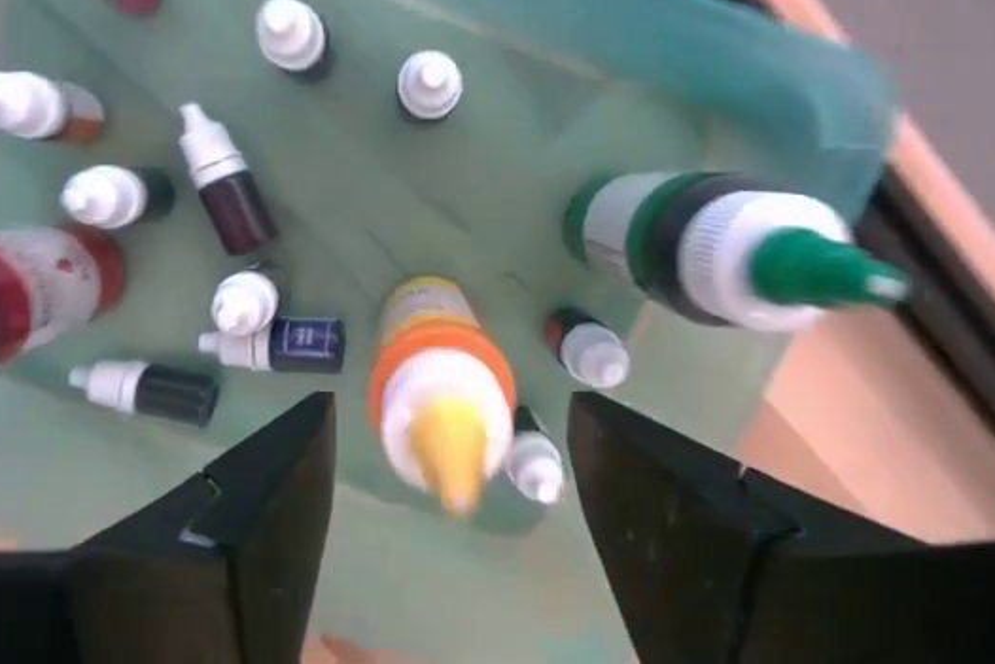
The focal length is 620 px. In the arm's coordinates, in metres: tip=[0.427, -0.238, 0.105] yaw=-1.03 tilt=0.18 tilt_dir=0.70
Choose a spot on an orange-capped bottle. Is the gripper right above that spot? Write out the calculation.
Orange-capped bottle: at (439, 388)
Where the gripper would land: (466, 412)
Gap right in the image ≈ -0.004 m
Gap up in the image ≈ 0.003 m
Image right, in the arm's axes = (cos(yaw), sin(yaw)) = (cos(-1.03), sin(-1.03)) = (0.515, -0.857)
Image up, in the arm's axes = (-sin(yaw), cos(yaw)) = (0.857, 0.515)
Move = gap right × image right + gap up × image up = -0.004 × (0.515, -0.857) + 0.003 × (0.857, 0.515) = (0.001, 0.005) m
Target = tip + move = (0.427, -0.238) + (0.001, 0.005) = (0.428, -0.233) m
Distance to move = √(0.001² + 0.005²) = 0.005 m
Lined up (within 0.02 m)? 0.005 < 0.02, so yes
